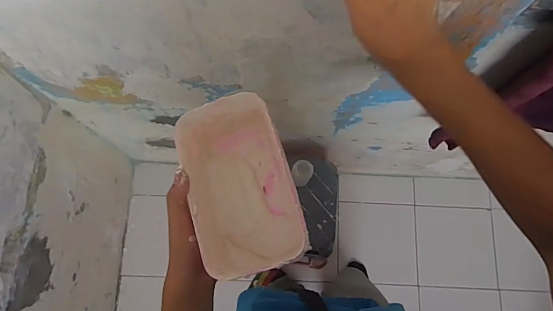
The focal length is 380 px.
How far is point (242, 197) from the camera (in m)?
0.390
